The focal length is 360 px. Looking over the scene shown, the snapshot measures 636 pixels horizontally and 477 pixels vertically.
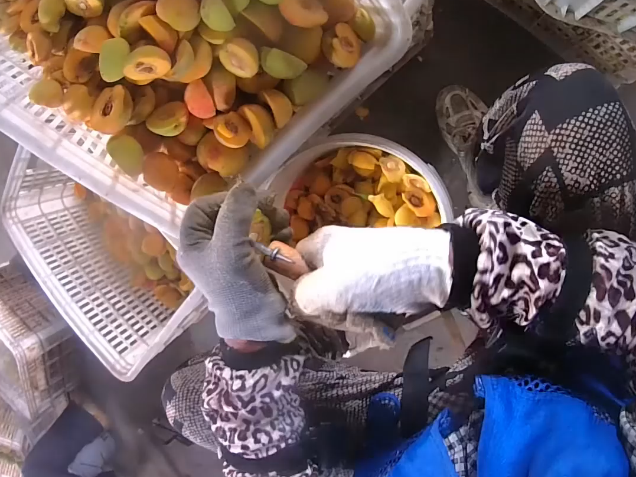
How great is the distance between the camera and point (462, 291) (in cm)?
23.4

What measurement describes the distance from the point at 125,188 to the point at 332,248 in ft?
0.85

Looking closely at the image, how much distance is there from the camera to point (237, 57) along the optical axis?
0.32 m

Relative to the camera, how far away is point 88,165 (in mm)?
333

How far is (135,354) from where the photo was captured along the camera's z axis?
67.5cm

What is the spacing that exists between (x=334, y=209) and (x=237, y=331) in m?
0.30

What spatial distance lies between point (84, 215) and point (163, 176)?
62.0 cm

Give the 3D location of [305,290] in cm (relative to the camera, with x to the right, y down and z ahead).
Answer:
(-0.9, 3.7, 25.5)

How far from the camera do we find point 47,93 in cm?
31.4

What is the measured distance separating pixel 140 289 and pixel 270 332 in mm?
690

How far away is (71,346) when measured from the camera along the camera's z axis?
3.291ft

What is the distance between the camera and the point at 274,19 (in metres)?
0.32

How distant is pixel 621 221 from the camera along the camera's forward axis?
201 millimetres

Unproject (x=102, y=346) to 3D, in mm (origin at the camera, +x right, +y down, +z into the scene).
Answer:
(-445, 217, 628)

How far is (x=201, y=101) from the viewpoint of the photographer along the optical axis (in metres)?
0.36

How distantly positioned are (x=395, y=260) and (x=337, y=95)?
0.694 ft

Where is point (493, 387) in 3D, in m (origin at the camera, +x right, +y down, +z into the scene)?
(0.119, 0.099, 0.210)
